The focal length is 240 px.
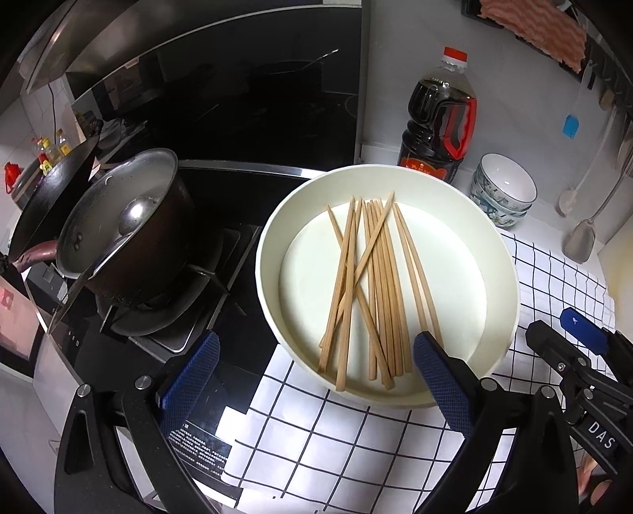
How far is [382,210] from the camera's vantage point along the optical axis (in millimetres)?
323

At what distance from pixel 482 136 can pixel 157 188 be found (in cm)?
52.8

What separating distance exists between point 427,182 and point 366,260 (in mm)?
144

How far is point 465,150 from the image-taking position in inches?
10.58

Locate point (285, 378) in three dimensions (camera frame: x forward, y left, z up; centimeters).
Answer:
(22.9, 3.2, -11.7)

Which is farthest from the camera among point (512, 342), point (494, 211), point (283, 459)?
point (494, 211)

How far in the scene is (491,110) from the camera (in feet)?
0.859

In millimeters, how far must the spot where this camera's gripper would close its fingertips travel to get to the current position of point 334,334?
117

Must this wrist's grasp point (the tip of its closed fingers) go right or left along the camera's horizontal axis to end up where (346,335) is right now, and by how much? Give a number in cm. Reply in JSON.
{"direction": "right", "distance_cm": 2.9}

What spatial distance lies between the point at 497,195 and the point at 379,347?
0.941 ft

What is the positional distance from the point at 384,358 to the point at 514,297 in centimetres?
16.1

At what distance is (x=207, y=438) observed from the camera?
19.8 centimetres

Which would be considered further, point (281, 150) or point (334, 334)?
point (281, 150)

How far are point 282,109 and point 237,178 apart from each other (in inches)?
6.31

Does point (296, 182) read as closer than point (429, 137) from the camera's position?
No

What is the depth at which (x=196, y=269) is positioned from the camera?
248mm

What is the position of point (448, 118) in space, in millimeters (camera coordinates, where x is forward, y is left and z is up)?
(239, -172, 191)

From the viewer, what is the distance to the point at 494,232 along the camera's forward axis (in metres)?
0.243

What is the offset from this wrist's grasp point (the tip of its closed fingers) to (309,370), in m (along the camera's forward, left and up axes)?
(0.040, 0.005, -0.045)

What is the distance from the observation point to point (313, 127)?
1.098ft

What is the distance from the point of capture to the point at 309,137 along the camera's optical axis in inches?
13.89

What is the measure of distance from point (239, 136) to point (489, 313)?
47.9 centimetres

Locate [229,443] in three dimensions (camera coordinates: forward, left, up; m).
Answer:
(0.196, 0.093, -0.192)

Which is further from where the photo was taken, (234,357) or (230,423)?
(234,357)

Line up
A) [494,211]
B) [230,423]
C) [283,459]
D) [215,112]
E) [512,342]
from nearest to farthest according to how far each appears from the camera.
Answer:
[283,459] < [230,423] < [512,342] < [494,211] < [215,112]

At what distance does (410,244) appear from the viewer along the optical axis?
0.297 metres

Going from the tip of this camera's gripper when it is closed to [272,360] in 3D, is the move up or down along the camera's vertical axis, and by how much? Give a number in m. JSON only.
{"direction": "down", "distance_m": 0.065}
